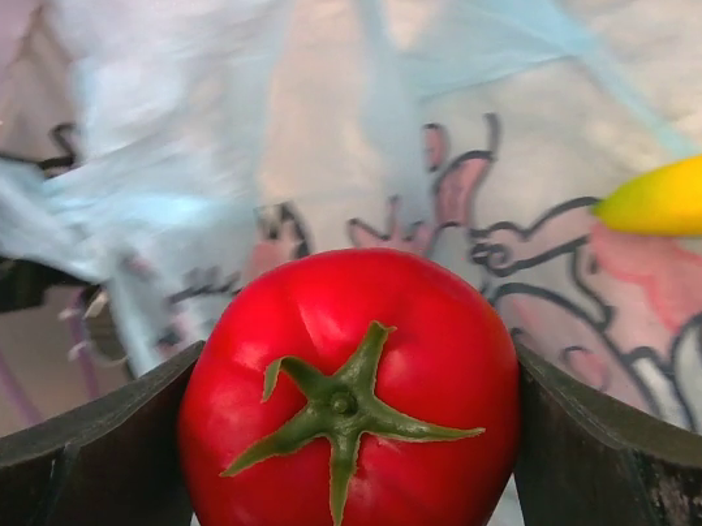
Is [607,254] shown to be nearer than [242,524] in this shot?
No

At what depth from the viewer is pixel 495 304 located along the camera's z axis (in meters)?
0.231

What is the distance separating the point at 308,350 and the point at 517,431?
0.051 meters

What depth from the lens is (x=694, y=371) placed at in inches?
7.24

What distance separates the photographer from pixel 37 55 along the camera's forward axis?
49.8 cm

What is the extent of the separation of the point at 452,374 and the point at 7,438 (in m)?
0.077

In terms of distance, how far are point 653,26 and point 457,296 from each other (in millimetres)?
167

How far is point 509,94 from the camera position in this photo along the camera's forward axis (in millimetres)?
234

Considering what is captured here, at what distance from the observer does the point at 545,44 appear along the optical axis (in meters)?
0.226

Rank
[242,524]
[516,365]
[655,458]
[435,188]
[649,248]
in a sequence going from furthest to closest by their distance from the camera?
[435,188], [649,248], [516,365], [242,524], [655,458]

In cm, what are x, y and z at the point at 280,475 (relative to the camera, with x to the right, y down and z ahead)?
(-1.3, 4.0, 9.4)

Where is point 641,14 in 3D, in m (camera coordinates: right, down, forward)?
(0.118, -0.101, 0.204)

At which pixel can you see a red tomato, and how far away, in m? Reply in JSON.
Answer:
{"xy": [349, 418], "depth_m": 0.094}

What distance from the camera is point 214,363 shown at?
106mm

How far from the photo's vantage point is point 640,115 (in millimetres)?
201

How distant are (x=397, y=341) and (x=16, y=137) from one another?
54.7 centimetres

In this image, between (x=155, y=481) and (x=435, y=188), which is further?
(x=435, y=188)

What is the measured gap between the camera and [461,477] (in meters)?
0.096
